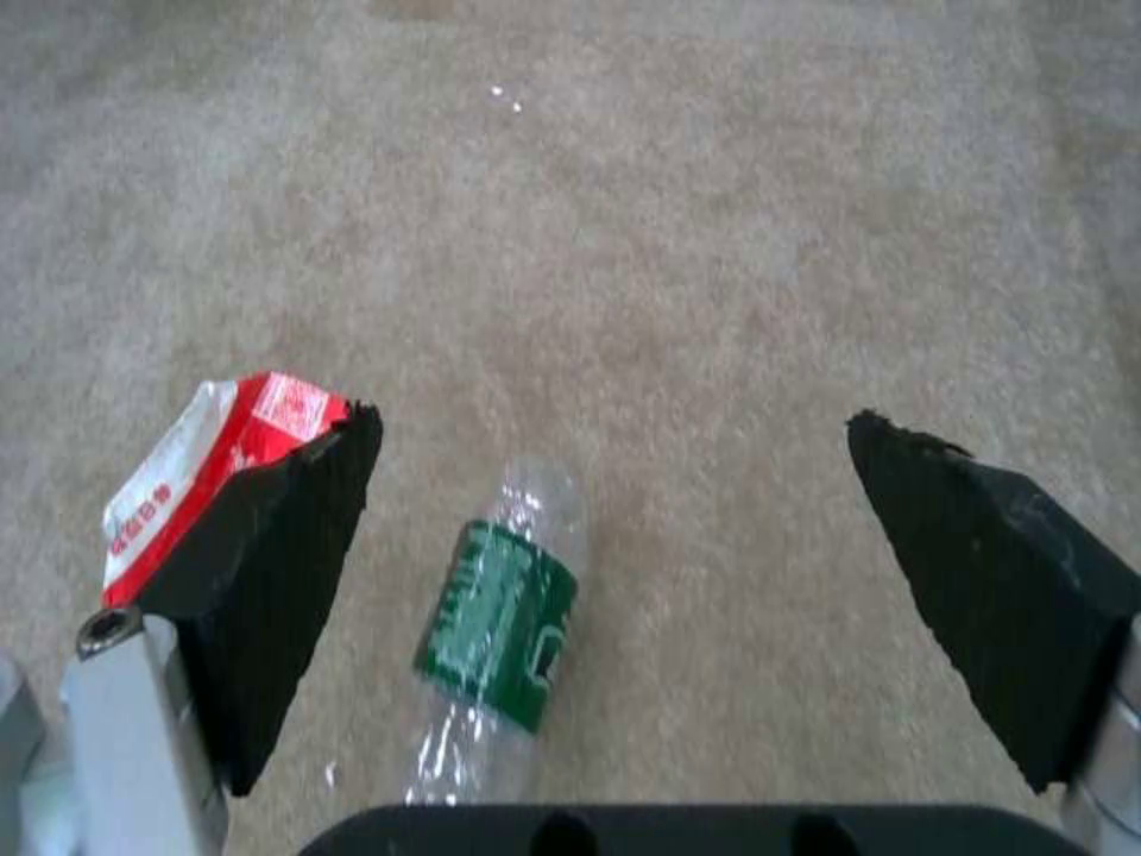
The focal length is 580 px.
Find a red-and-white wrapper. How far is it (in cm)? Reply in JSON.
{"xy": [244, 423], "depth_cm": 33.0}
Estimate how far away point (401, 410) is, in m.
0.363
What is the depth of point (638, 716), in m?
0.275
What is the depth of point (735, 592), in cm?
29.7
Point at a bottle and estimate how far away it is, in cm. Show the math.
Pixel: (493, 640)
Edge pixels: (431, 619), (558, 653)
Apparent span = sqrt((558 - 431)**2 + (653 - 619)**2) = 131 px
Actual span ~ 5.5 cm
Depth = focal length * actual span / apparent span = 580 * 5.5 / 131 = 24.4 cm
